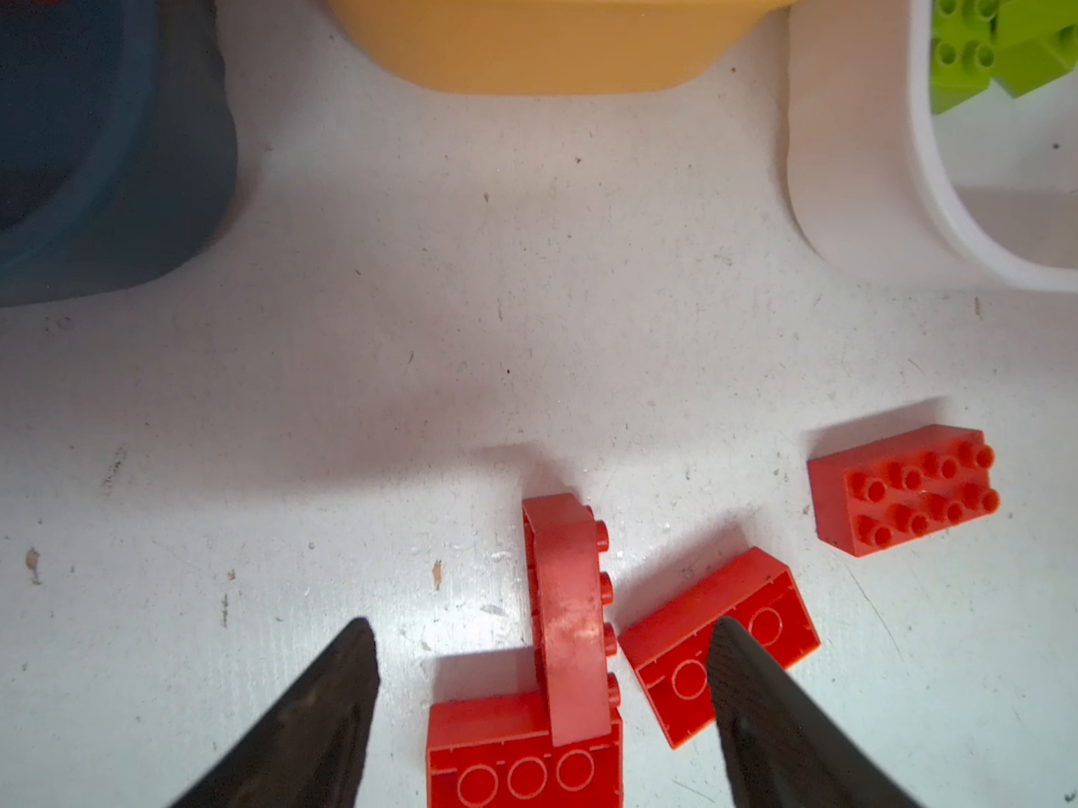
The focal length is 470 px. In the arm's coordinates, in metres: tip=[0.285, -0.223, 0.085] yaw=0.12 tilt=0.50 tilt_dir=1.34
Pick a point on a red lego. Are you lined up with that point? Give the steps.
Red lego: at (894, 489)
Going straight down, the gripper lands at: (498, 533)
Offset right in the image ~ 0.148 m
Offset up in the image ~ 0.013 m
Image right, in the arm's axes = (cos(yaw), sin(yaw)) = (cos(0.12), sin(0.12)) = (0.993, 0.120)
Image up, in the arm's axes = (-sin(yaw), cos(yaw)) = (-0.120, 0.993)
Move = offset right * image right + offset up * image up = 0.148 * (0.993, 0.120) + 0.013 * (-0.120, 0.993) = (0.145, 0.031) m
Target = tip + move = (0.285, -0.223) + (0.145, 0.031) = (0.430, -0.192) m
Length of the move = sqrt(0.145**2 + 0.031**2) = 0.148 m
Lined up (within 0.02 m)? 0.148 >= 0.02, so no
